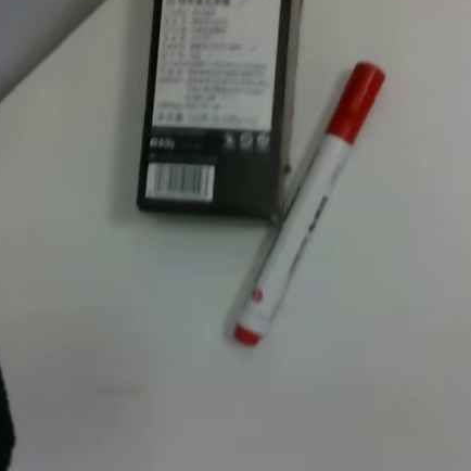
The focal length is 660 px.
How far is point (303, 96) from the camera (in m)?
0.313
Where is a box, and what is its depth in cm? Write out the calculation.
Position in the image: (227, 9)
Opposite edges: (150, 74), (293, 86)
Size in pixels = √((293 - 150)² + (86 - 74)²) = 144 px
Real size ≈ 6.5 cm
Distance = focal length · real size / size in pixels = 660 · 6.5 / 144 = 29.8 cm
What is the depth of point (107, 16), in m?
0.342
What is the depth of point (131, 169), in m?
0.323
